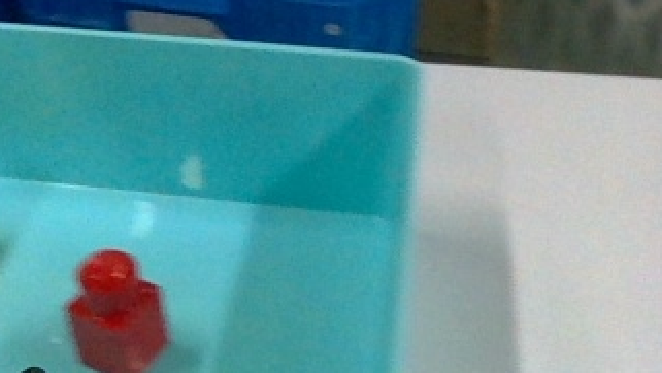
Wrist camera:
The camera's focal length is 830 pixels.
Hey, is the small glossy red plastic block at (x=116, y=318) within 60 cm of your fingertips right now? Yes
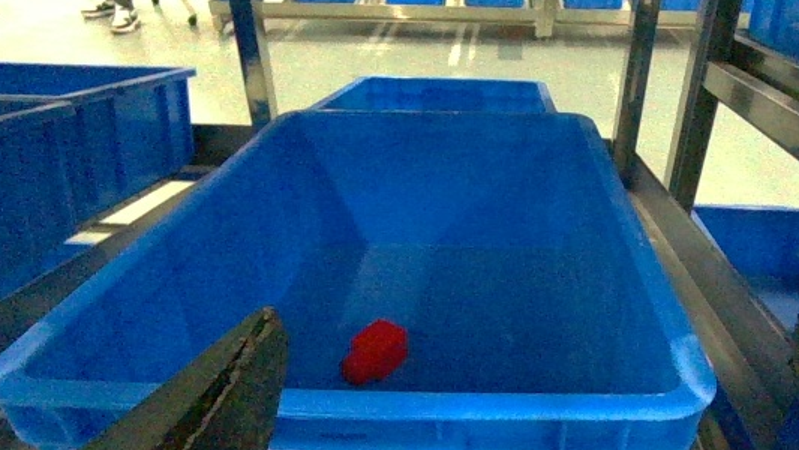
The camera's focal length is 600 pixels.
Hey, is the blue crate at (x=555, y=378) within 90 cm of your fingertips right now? Yes
